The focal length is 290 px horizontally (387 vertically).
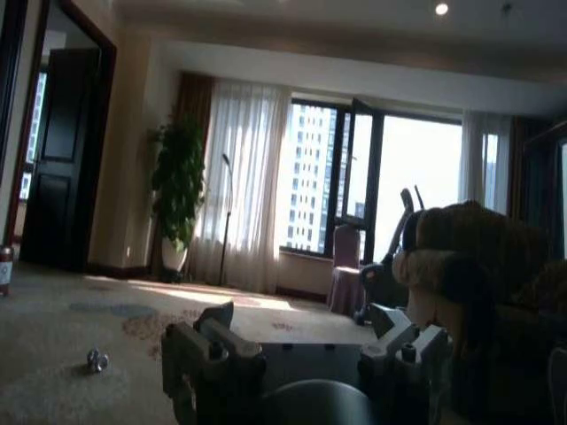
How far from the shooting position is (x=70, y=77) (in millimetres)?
3458

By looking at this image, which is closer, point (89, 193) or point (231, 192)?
point (89, 193)

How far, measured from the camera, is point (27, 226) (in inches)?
130.26

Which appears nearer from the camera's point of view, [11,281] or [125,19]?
[11,281]

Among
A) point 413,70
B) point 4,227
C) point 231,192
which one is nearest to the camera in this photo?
point 4,227

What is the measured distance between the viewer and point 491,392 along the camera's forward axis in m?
1.50

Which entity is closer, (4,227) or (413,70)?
(4,227)

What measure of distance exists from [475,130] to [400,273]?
9.711 feet

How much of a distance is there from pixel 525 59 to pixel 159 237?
4666 millimetres

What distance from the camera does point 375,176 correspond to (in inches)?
169.59

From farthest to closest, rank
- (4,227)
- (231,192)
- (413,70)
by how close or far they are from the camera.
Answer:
(231,192), (413,70), (4,227)

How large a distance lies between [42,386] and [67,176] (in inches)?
111.83

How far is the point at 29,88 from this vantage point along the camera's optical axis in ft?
8.35

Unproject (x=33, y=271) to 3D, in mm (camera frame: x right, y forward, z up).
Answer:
(-2587, 2923, -437)

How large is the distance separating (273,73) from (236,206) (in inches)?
59.17

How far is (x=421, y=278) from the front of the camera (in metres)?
1.75

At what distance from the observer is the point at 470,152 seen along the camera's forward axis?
13.305 ft

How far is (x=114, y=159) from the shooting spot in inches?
133.72

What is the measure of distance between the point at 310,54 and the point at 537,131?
3.25m

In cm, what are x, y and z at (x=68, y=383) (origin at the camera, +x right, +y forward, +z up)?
(-91.8, 120.4, -53.6)

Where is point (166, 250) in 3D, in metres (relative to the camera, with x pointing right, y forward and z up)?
(-1.446, 3.474, -0.322)

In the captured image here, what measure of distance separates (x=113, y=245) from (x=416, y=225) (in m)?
3.22

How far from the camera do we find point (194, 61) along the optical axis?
396.8 cm
